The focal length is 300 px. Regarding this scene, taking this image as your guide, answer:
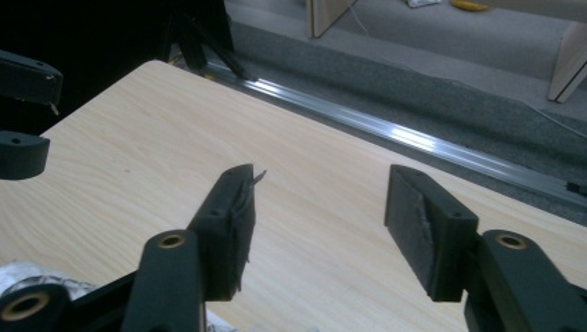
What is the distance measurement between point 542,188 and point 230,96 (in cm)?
108.3

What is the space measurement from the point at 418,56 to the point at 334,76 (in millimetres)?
445

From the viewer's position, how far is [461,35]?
157.2 centimetres

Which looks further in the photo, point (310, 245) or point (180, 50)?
point (180, 50)

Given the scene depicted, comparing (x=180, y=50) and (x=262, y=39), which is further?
(x=262, y=39)

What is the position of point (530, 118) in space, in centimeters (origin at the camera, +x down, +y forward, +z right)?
(-19.7, 119.7, 95.9)

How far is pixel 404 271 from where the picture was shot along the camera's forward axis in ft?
0.998

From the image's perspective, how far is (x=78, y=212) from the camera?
0.380 metres

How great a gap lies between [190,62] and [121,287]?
164.9 centimetres

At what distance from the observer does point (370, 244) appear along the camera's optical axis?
1.064 feet

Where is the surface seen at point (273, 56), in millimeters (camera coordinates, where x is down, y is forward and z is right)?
(-592, 1597, -100)

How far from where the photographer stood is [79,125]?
1.567ft

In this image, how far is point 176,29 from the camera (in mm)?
1390

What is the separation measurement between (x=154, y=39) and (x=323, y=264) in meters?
1.390

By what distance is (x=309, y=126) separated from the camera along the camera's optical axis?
1.426 feet

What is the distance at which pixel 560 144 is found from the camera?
3.642 ft

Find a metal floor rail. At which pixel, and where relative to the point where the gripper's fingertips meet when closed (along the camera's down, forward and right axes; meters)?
[416,139], offset (-0.118, 1.054, 0.472)

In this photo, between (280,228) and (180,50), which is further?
(180,50)
